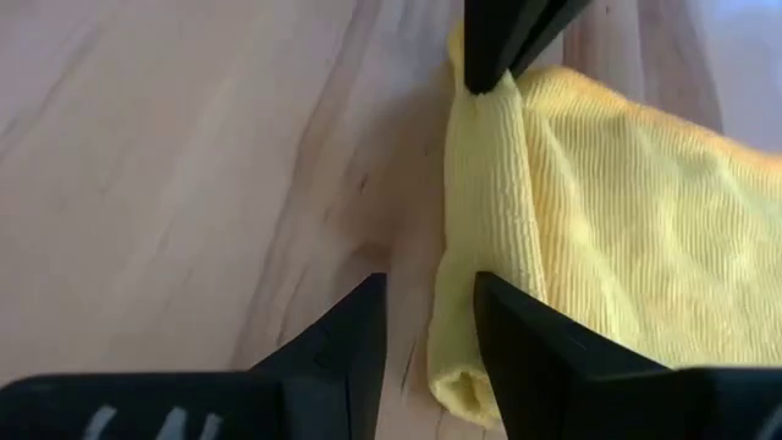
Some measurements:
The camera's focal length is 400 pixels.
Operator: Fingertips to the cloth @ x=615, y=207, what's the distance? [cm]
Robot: 8.8 cm
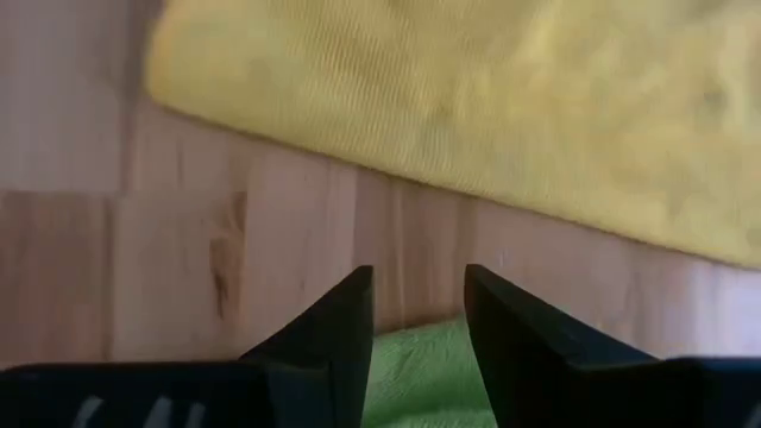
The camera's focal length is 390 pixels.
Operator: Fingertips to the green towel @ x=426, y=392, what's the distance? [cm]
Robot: 7.7 cm
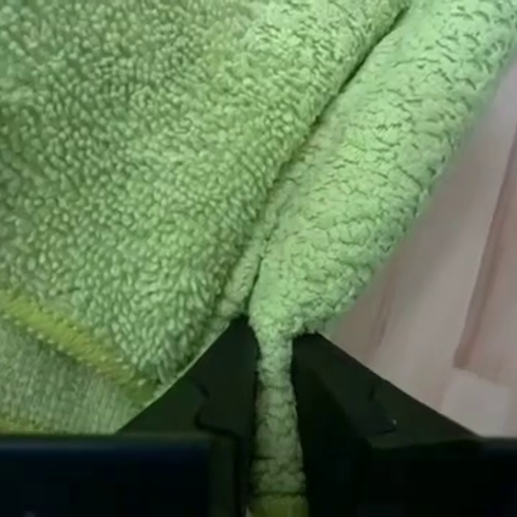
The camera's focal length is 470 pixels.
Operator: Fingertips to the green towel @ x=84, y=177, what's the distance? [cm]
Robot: 5.7 cm
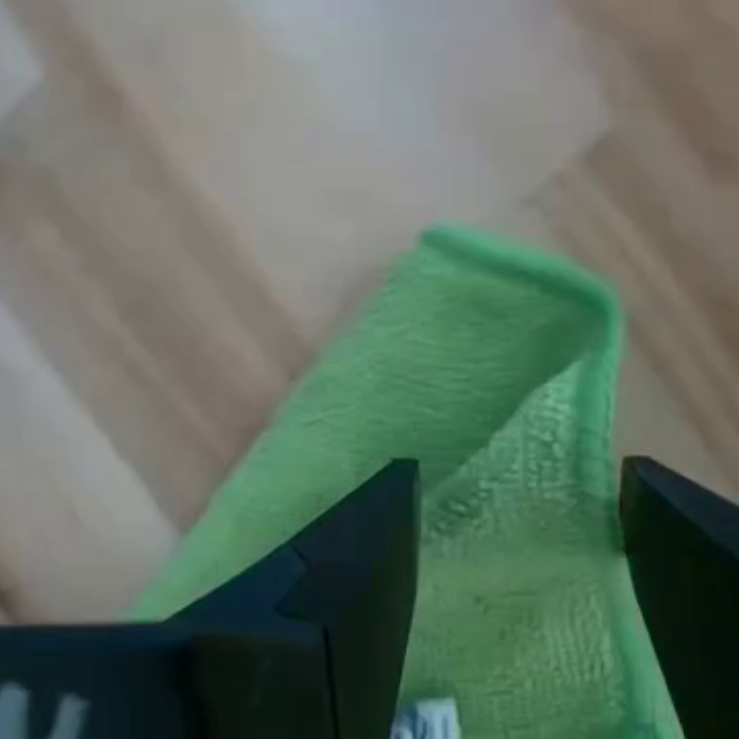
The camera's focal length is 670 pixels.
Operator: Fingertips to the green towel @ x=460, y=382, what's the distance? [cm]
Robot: 2.8 cm
